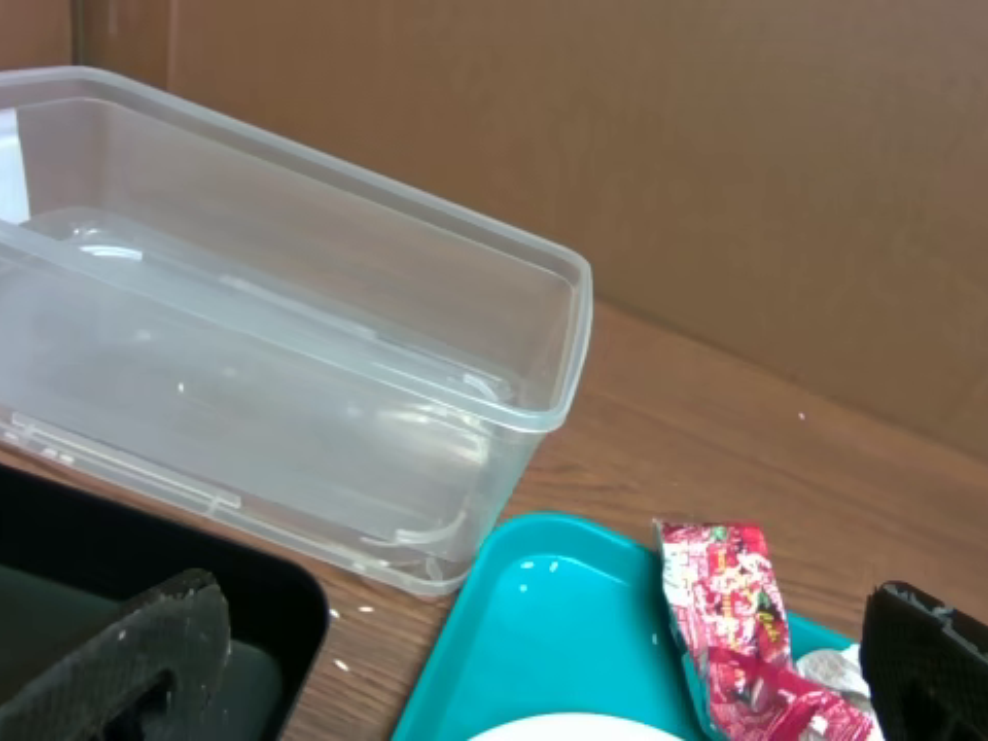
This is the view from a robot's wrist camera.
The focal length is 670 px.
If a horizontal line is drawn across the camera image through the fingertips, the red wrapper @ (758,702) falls below it.
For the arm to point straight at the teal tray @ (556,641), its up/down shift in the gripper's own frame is 16 cm down.
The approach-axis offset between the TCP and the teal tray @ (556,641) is 14 cm.
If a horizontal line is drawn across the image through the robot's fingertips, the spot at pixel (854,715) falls below it.
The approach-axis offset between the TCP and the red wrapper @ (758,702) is 11 cm.
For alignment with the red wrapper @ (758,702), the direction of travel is right.
